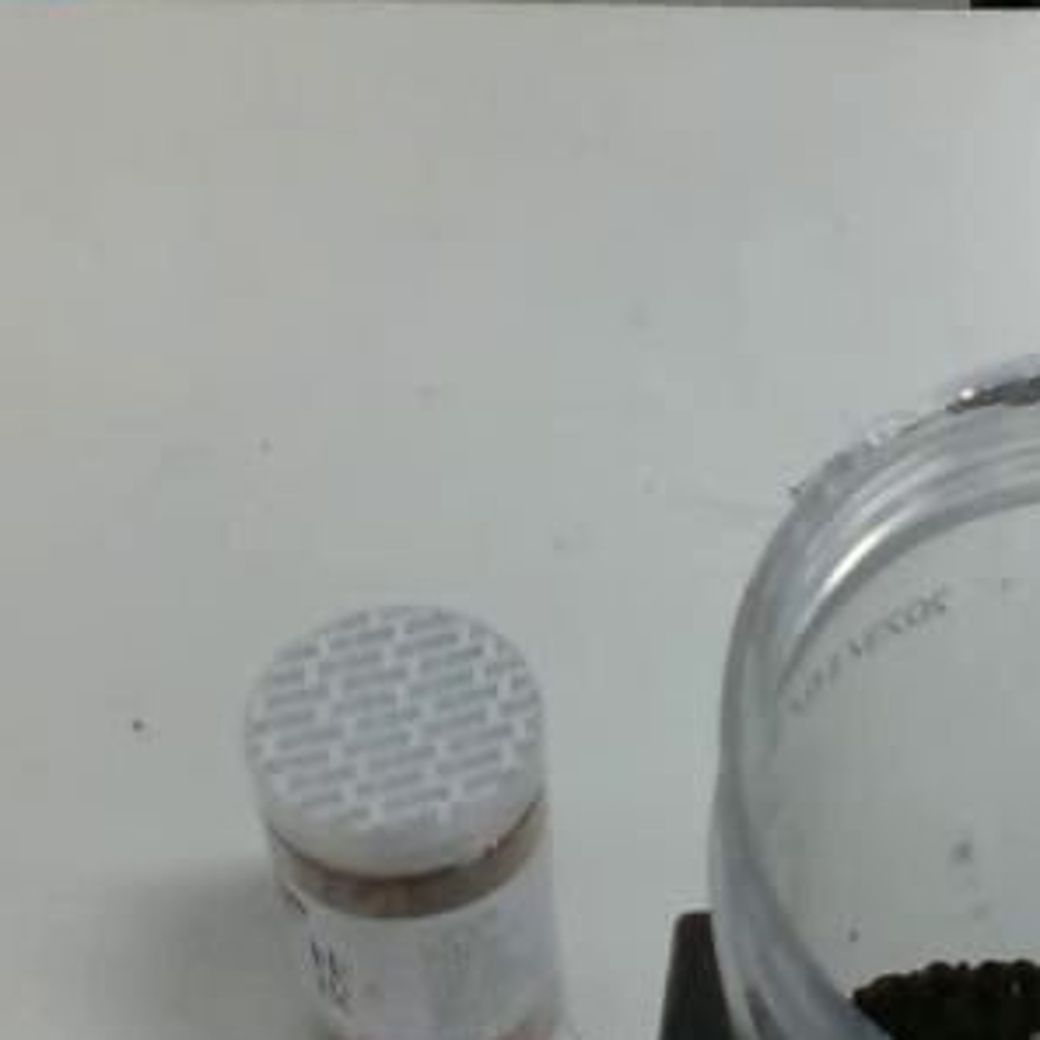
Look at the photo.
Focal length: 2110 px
Prompt: The white lid — how wide is it in reality? Answer in inches.
Response: 2.4

Prompt: What distance separates the white lid from the camera? Answer in inches.
Response: 17.8

